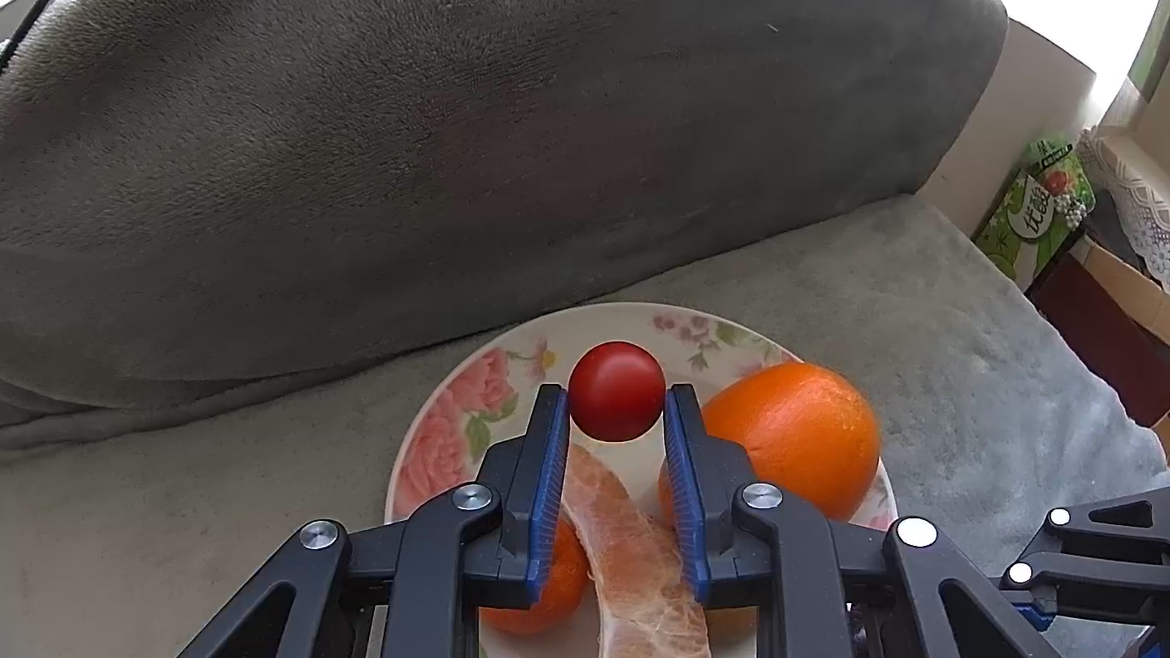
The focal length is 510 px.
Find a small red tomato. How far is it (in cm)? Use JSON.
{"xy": [618, 390], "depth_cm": 11.3}
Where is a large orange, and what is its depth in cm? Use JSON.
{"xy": [789, 435], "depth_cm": 13.5}
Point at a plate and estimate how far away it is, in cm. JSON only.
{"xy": [428, 423], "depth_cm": 15.8}
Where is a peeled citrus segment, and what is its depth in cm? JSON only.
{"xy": [637, 587], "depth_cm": 12.7}
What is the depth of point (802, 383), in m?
0.146
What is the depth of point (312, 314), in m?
0.165
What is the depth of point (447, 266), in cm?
19.0
